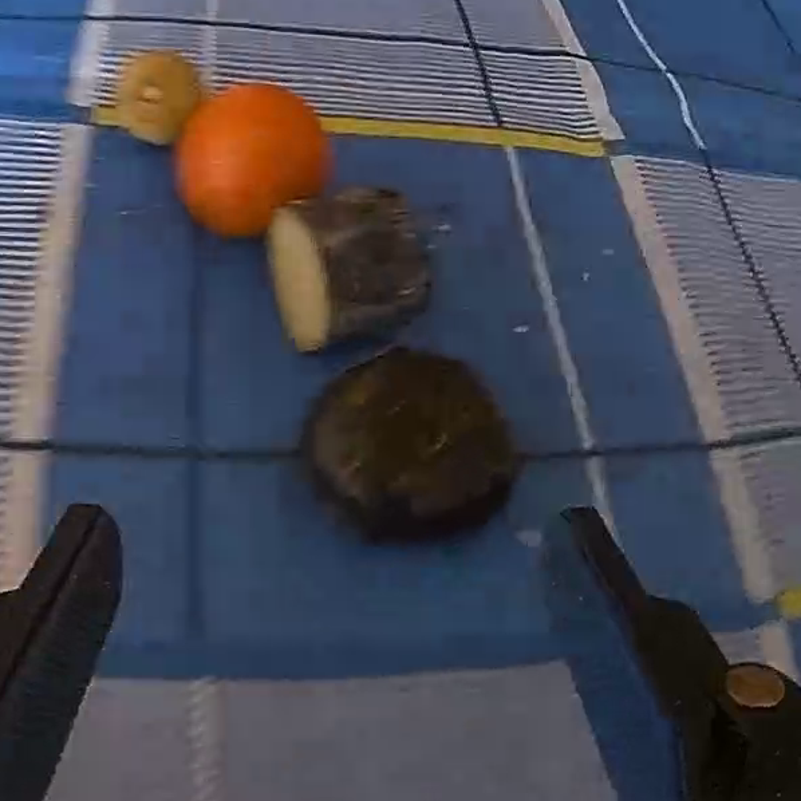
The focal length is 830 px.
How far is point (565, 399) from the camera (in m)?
0.202
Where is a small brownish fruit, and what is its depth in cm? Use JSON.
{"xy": [158, 93], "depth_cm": 21.8}
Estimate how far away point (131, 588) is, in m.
0.157
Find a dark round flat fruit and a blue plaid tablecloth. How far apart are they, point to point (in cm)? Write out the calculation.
Dark round flat fruit: at (413, 448), depth ≈ 16.3 cm
Blue plaid tablecloth: at (738, 307), depth ≈ 22.9 cm
Gap in the image plane ≈ 11.1 cm
Depth gap = 22.9 - 16.3 = 6.6 cm
Straight-line distance = √(gap in the image plane² + depth gap²) = √(11.1² + 6.6²) = 12.9 cm
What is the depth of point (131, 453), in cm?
17.6
